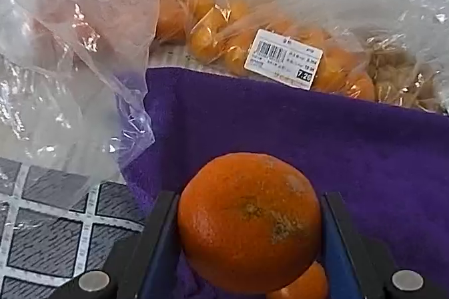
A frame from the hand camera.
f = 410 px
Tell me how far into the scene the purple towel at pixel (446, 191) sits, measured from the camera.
29.7 cm
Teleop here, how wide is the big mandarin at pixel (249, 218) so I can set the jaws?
3.8 cm
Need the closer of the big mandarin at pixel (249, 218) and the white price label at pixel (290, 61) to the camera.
the big mandarin
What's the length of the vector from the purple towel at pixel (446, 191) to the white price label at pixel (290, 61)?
16.6 cm
